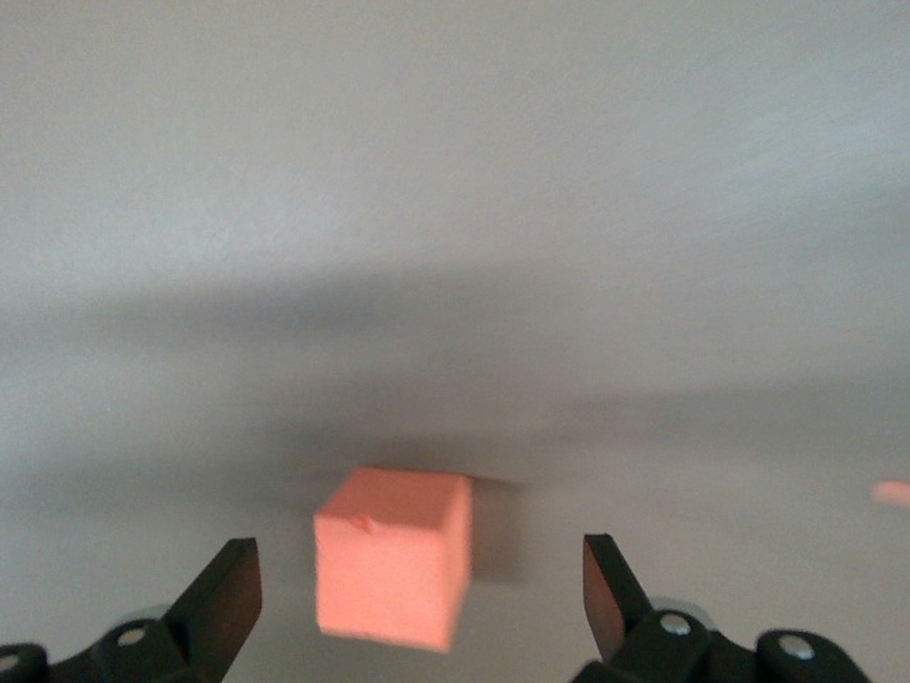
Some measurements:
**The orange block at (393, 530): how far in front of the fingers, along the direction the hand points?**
80 mm.

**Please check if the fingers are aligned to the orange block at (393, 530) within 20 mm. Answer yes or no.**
No.

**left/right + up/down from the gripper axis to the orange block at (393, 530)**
Left: 18 mm; down: 33 mm.

